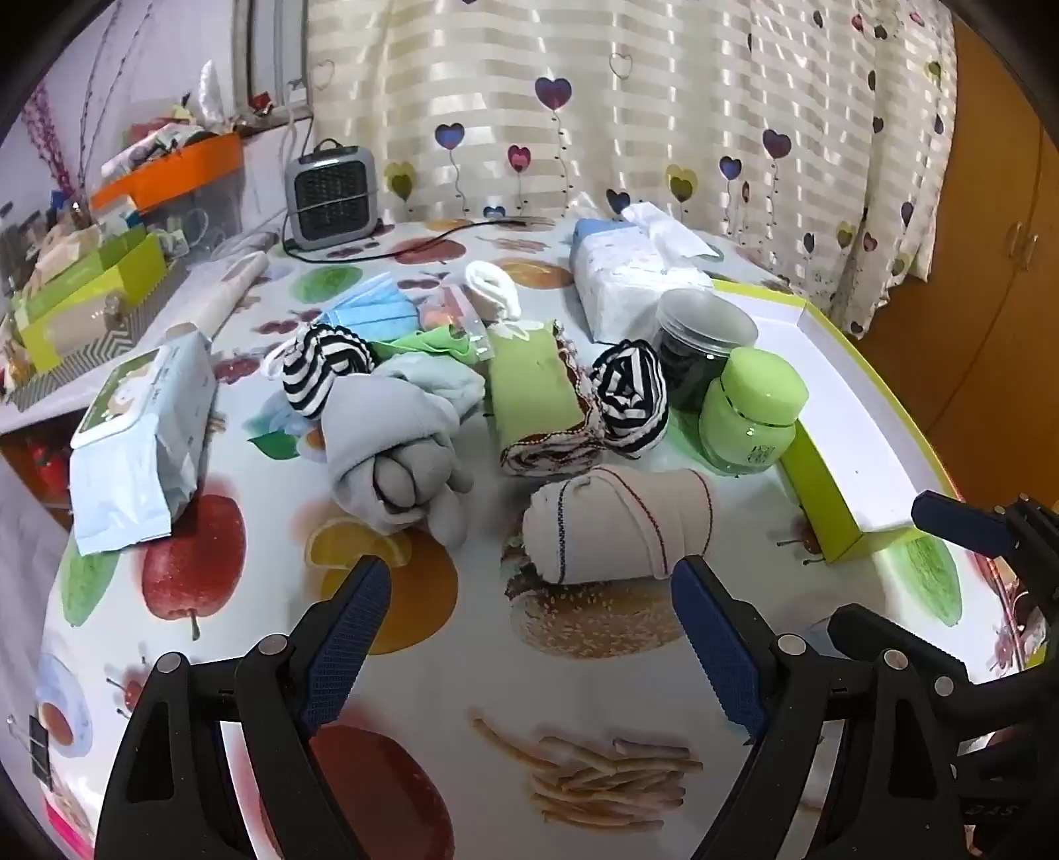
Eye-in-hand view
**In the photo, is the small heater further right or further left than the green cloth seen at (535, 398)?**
left

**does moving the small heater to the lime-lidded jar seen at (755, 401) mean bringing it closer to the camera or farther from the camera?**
closer

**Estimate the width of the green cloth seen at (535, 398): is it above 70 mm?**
no

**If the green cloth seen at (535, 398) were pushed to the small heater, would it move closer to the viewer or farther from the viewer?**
farther

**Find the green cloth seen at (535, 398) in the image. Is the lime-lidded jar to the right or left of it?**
right

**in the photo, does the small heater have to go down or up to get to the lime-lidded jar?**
down

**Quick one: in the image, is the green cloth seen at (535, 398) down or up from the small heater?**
down

